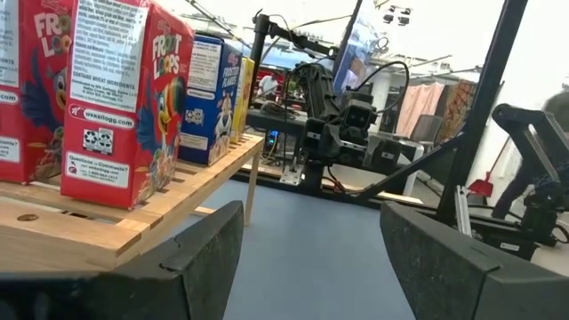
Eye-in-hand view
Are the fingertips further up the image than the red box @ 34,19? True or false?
False.
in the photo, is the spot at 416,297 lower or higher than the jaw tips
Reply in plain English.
The spot at 416,297 is lower in the photo.
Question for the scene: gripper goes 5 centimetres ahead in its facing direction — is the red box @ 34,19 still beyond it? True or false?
True
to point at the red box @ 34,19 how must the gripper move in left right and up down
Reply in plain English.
That's 15.5 centimetres to the left and 7.7 centimetres up.
